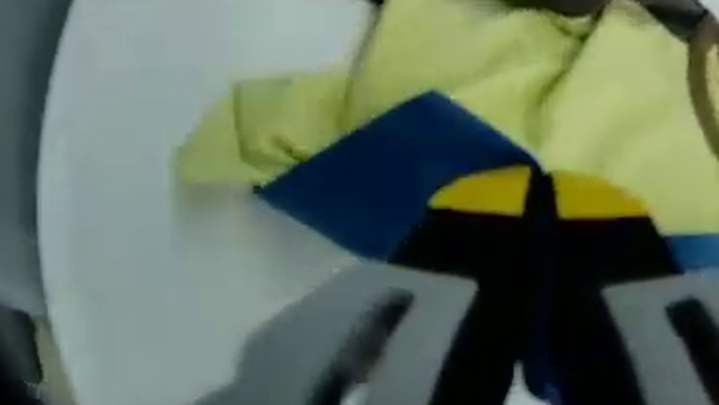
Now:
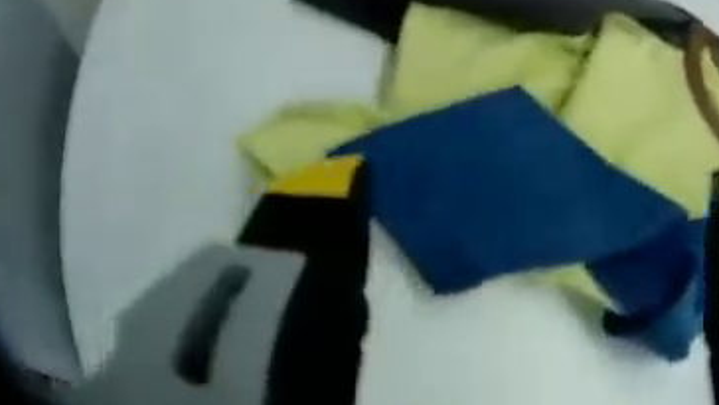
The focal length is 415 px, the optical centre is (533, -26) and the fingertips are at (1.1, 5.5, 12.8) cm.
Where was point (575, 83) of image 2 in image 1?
[567, 69]
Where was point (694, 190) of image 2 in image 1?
[676, 199]
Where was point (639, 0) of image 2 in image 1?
out of view
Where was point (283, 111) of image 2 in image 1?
[237, 89]
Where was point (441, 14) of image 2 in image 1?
out of view
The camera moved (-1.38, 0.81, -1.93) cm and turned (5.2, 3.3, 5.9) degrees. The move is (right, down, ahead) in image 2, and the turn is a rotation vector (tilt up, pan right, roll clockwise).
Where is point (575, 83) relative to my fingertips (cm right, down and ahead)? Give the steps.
Match in image 1: (567, 69)
Lens distortion: small
Without the rotation = (567, 69) rotated by (-5.2, -3.3, -5.9) degrees = (555, 106)
Shift in y = 106 - 83 = 23 px
Pixels from centre = 106 - (-26) = 132 px
Depth = (focal length · move down - pixels from centre · move ahead) / shift = (415 · 0.81 - 132 · (-1.93)) / 23 = (336.15 - (-254.76)) / 23 = 590.91 / 23 = 25.7 cm
Right of the camera ≈ 2.7 cm
Down from the camera ≈ 7.0 cm
Offset = (right, down, depth) - fingertips = (2.7, 7.0, 25.7) - (1.1, 5.5, 12.8) = (1.6, 1.5, 12.9) cm
Between the fingers? no
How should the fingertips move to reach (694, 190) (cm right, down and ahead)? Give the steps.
Match in image 1: (676, 199)
Lens distortion: too large to triangulate
Estimated depth ≈ 24.0 cm
Right of the camera ≈ 11.0 cm
Down from the camera ≈ 14.8 cm
Offset = (right, down, depth) - fingertips = (11.0, 14.8, 24.0) - (1.1, 5.5, 12.8) = (9.9, 9.3, 11.2) cm
Between the fingers? no
